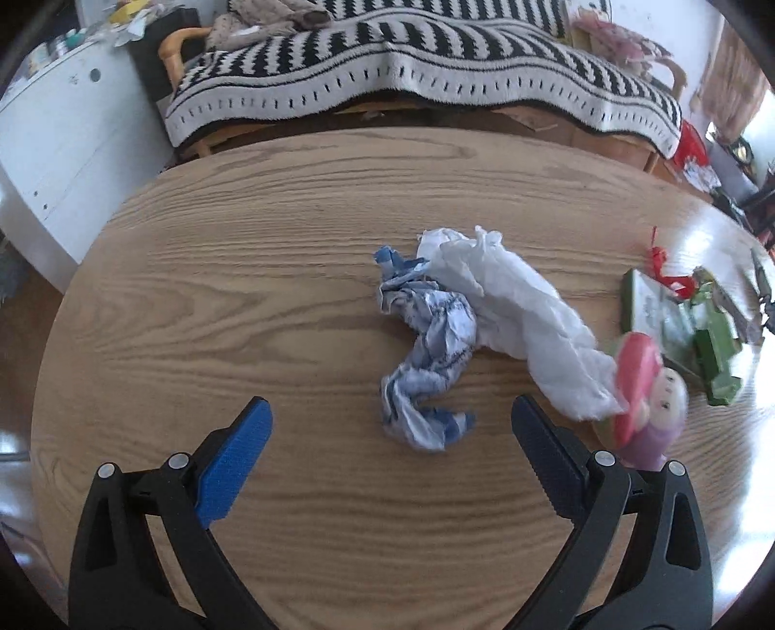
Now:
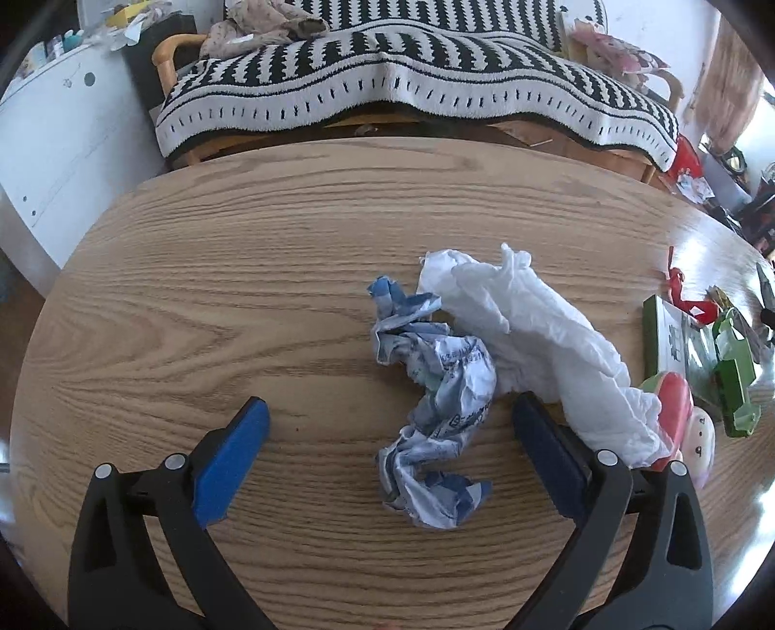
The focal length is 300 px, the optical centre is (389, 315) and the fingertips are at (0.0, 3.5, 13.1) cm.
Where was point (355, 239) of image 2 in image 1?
[364, 218]
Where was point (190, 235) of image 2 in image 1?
[216, 218]
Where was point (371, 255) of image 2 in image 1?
[378, 232]
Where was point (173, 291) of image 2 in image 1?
[203, 266]
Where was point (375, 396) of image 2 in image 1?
[381, 344]
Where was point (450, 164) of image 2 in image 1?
[449, 152]
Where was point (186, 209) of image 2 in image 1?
[210, 195]
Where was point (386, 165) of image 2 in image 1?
[390, 154]
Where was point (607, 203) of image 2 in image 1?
[594, 187]
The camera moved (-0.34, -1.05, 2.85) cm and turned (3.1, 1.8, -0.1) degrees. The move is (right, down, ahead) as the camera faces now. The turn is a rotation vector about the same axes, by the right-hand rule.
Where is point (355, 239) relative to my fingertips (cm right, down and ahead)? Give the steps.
Same point in image 1: (364, 218)
Lens distortion: small
Corrected for the turn = (364, 218) rotated by (-3.1, -1.8, 0.1) degrees = (355, 235)
Shift in y = 235 − 239 = -4 px, too small to triangulate
Depth by eye ≈ 16.8 cm
Right of the camera = (x − centre x) × depth / focal length = (355 − 389) × 16.8 / 300 = -1.9 cm
Down from the camera = (y − centre y) × depth / focal length = (239 − 315) × 16.8 / 300 = -4.3 cm
Offset = (right, down, depth) − fingertips = (-1.9, -4.3, 16.8) − (0.0, 3.5, 13.1) = (-1.9, -7.8, 3.7) cm
Between the fingers? no
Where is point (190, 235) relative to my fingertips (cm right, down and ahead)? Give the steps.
Same point in image 1: (216, 218)
Lens distortion: too large to triangulate
Depth by eye ≈ 17.8 cm
Right of the camera ≈ -14.5 cm
Down from the camera ≈ -5.8 cm
Offset = (right, down, depth) − fingertips = (-14.5, -5.8, 17.8) − (0.0, 3.5, 13.1) = (-14.5, -9.3, 4.7) cm
Between the fingers? no
